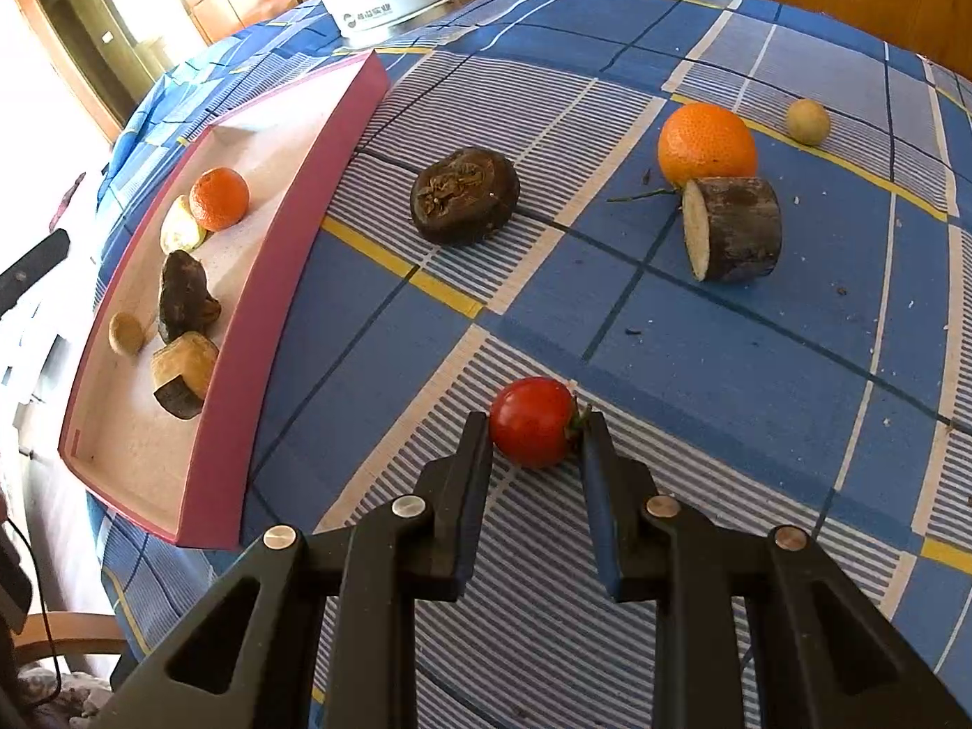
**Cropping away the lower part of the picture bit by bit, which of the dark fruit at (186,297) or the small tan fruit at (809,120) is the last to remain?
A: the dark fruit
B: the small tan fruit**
B

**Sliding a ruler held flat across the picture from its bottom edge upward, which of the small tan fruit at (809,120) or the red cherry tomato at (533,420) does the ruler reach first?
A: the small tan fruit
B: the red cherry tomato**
B

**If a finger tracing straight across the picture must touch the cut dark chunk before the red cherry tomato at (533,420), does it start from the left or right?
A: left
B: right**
B

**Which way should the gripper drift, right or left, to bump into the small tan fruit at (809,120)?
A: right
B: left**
A

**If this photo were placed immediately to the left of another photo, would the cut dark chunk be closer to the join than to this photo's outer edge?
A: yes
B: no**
A

